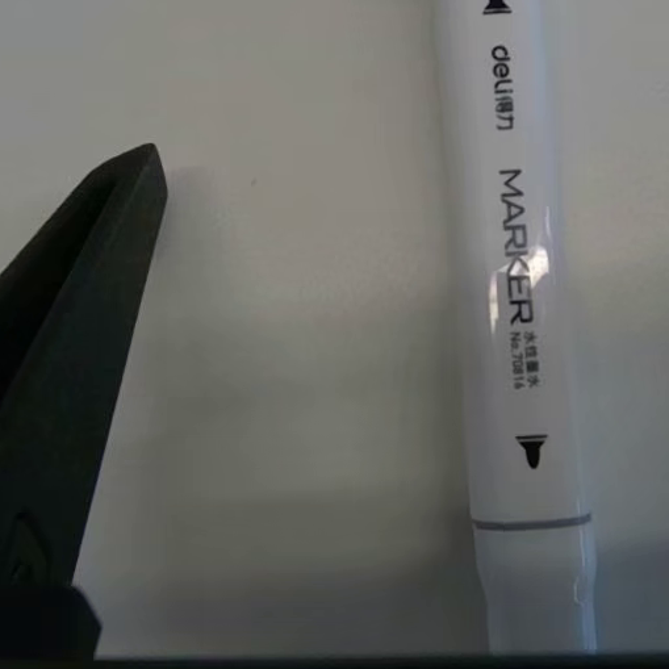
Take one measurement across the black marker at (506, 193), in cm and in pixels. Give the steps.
True size ~ 1.6 cm
Endpoints: (453, 199), (560, 189)
Apparent size = sqrt((560 - 453)**2 + (199 - 189)**2) = 107 px
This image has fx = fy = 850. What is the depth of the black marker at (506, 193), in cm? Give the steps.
Depth = focal length * true size / apparent size = 850 * 1.6 / 107 = 12.7 cm
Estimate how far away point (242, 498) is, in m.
0.133
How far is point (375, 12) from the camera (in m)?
0.148
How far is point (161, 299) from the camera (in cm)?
14.0
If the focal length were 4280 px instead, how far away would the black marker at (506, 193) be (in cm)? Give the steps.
Depth = focal length * true size / apparent size = 4280 * 1.6 / 107 = 64.0 cm
